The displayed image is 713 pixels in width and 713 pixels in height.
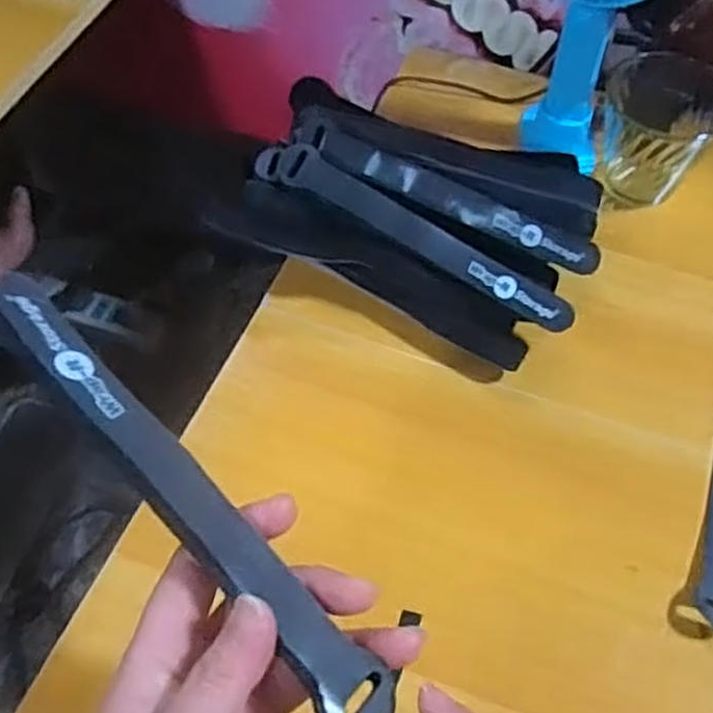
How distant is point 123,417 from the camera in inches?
11.11

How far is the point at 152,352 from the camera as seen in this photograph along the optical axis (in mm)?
1125

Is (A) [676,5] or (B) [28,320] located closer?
(B) [28,320]

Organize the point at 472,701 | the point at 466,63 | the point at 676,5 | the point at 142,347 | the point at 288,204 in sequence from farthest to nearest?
the point at 142,347
the point at 466,63
the point at 676,5
the point at 288,204
the point at 472,701

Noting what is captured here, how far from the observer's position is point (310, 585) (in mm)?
275

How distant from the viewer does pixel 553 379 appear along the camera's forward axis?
1.642 feet

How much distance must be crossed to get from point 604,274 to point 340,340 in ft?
0.620

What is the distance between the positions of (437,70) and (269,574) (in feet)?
1.919

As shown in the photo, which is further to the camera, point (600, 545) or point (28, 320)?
point (600, 545)

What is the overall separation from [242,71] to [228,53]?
22 millimetres

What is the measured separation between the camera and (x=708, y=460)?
0.465m

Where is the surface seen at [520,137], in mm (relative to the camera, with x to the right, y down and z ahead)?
(135, -181, 661)

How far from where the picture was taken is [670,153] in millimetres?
574

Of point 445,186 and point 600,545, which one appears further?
point 445,186

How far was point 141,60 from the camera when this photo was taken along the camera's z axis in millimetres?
1190

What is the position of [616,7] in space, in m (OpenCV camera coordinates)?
(0.178, -0.239, 0.546)

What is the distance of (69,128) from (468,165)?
835mm

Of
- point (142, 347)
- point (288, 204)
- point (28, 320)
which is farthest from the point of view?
point (142, 347)

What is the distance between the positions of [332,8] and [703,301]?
1.457 ft

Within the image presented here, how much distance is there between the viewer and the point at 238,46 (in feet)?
2.728

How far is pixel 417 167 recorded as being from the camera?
0.544m

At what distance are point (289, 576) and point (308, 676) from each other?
33 millimetres

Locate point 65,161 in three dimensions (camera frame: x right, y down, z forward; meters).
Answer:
(-0.430, -0.289, 1.215)
